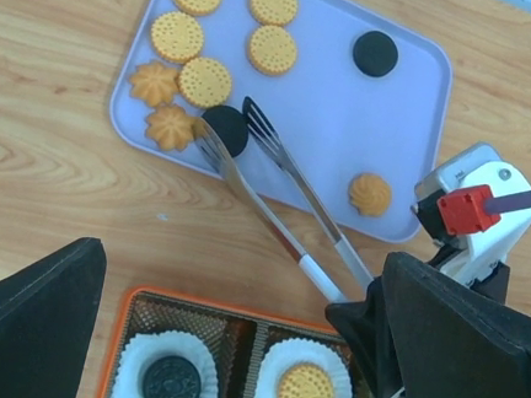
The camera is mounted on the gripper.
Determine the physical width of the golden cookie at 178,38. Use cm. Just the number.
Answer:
4.6
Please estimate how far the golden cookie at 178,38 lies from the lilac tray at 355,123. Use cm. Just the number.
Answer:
18.6
